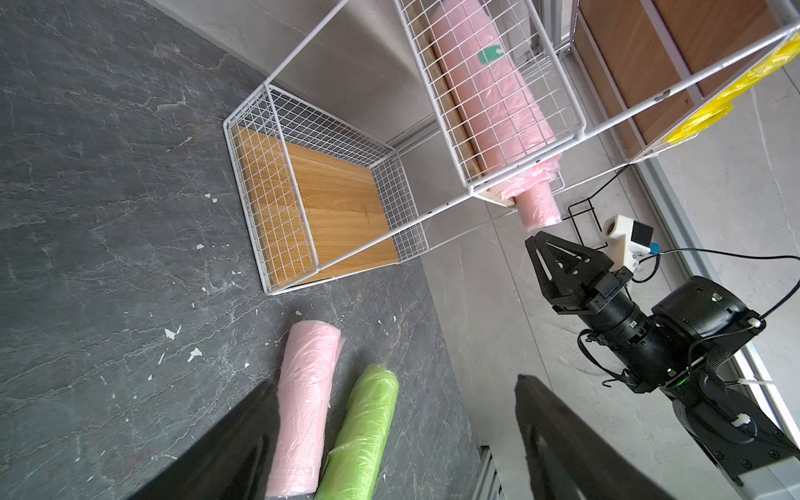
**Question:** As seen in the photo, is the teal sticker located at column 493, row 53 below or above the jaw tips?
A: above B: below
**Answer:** A: above

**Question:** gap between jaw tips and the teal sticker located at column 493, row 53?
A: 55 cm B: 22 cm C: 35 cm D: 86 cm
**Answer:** B: 22 cm

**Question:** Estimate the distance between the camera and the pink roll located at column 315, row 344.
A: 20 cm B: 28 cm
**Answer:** B: 28 cm

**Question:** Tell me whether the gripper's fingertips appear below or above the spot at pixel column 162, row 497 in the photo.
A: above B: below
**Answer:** A: above

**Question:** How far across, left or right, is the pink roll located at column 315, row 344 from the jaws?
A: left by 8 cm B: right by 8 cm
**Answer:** A: left by 8 cm

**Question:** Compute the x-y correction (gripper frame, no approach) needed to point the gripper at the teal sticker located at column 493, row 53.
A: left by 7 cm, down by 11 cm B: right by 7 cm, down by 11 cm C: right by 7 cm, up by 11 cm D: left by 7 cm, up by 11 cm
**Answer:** C: right by 7 cm, up by 11 cm

